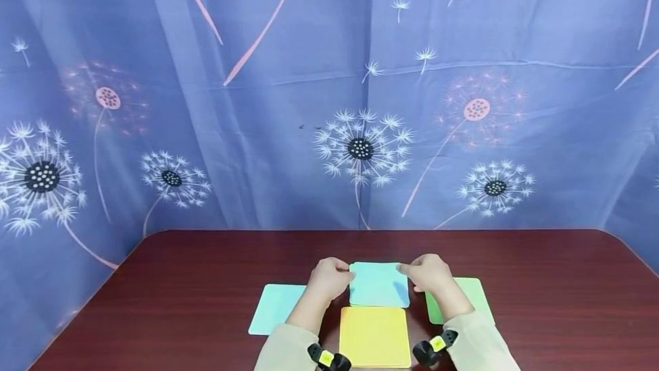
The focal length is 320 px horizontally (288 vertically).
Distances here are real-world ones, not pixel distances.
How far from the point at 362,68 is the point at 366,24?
67 millimetres

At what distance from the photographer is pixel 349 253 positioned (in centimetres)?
64.7

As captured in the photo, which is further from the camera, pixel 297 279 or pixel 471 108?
pixel 297 279

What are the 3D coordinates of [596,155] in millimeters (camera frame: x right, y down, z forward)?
(487, -60, 551)

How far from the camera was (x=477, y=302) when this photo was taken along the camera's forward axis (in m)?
0.511

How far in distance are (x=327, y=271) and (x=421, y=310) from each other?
6.99 inches

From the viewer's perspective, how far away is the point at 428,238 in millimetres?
670

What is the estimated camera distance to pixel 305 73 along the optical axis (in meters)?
0.487

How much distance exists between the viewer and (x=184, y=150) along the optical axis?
0.595 metres

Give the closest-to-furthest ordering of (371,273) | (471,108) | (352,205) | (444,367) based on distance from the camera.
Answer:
(444,367), (471,108), (371,273), (352,205)

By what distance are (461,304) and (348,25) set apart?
449mm

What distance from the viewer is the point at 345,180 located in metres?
0.621

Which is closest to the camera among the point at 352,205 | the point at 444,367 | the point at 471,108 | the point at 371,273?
the point at 444,367

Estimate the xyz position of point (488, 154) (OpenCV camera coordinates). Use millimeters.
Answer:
(287, -61, 559)

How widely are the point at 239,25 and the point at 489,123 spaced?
16.80 inches

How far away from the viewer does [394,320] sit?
0.506 metres

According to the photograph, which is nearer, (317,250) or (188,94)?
(188,94)

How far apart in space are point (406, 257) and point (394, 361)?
214mm

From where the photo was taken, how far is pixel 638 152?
54.3 centimetres

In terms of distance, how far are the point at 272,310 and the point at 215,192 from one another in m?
0.271

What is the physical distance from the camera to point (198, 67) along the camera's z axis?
0.499m

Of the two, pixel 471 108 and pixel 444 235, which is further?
pixel 444 235

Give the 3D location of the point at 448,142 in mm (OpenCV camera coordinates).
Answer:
(215, -85, 561)
